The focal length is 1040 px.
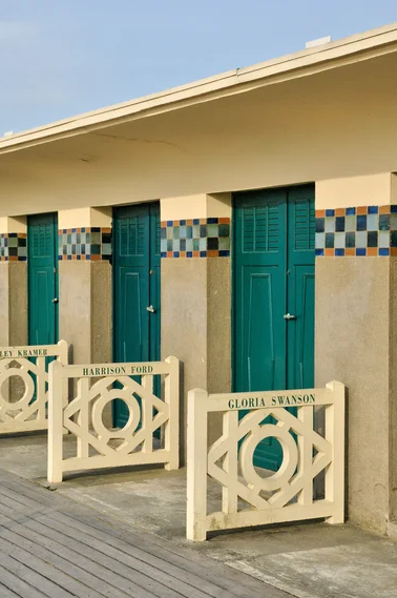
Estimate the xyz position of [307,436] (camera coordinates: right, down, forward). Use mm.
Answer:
(718, 908, 6840)

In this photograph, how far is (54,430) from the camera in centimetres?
822

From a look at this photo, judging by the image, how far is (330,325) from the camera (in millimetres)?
7320

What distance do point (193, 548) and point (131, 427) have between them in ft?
7.25

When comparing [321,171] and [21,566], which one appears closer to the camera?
[21,566]

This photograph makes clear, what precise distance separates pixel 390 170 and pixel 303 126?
87 cm

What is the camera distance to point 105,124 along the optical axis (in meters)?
8.23

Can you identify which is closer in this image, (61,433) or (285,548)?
(285,548)

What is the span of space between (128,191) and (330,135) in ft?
10.7

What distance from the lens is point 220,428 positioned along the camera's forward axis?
8815 millimetres

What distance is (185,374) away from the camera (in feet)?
29.7

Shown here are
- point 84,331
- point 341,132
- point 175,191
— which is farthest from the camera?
point 84,331

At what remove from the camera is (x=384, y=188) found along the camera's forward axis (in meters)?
6.80

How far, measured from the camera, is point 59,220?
11455 millimetres

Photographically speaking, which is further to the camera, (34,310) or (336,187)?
(34,310)

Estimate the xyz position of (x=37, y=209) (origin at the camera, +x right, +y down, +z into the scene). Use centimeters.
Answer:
(-186, -103, 1196)

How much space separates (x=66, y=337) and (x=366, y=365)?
503 centimetres

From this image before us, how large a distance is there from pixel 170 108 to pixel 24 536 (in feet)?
10.2

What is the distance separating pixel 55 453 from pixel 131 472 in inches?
30.5

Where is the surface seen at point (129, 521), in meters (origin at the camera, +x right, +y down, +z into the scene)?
(-0.46, 1.49, 6.95)

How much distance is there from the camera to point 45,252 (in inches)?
483

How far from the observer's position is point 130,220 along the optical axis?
1053 centimetres

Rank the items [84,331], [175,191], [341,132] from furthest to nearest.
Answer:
[84,331]
[175,191]
[341,132]
